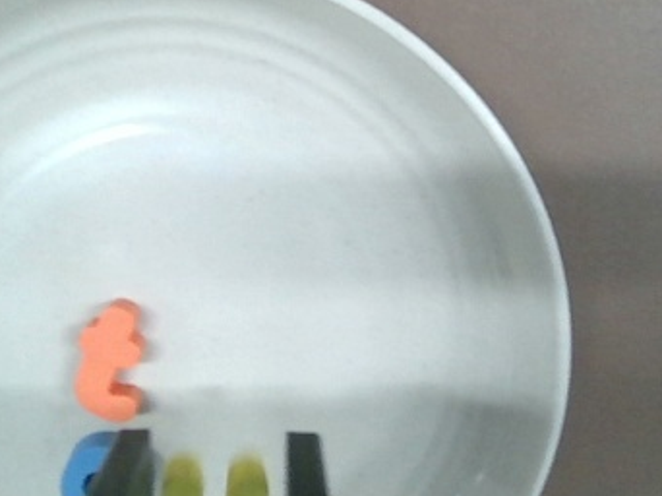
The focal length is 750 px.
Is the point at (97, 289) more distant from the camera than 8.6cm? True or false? True.
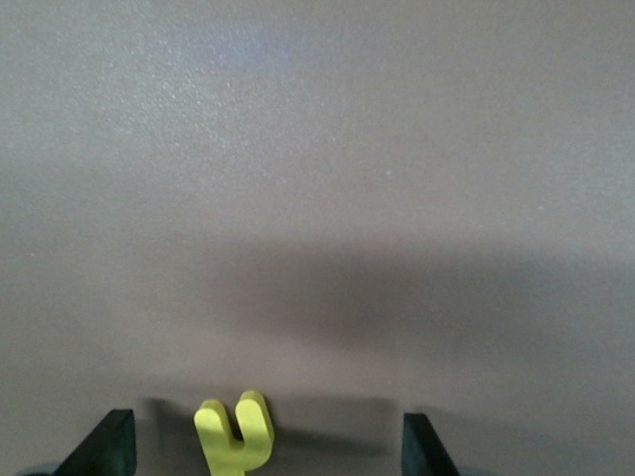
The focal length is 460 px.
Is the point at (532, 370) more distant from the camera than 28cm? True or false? False.
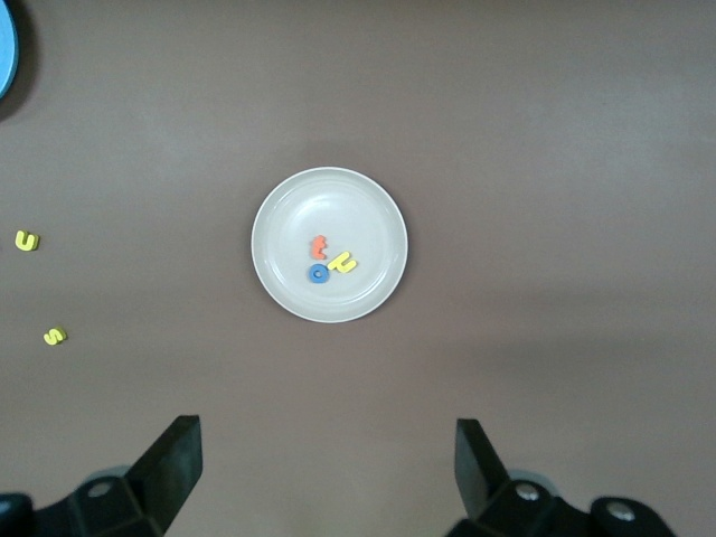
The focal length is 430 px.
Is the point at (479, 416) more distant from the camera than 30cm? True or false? True.
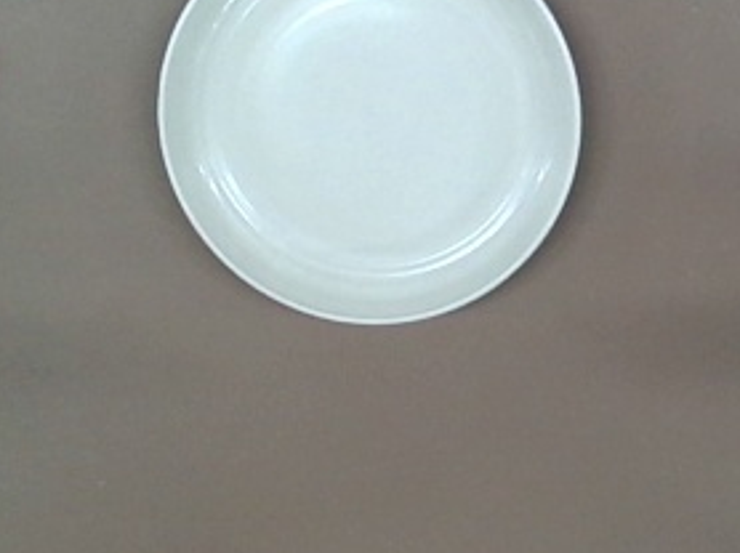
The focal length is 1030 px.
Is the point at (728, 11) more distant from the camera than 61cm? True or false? False.
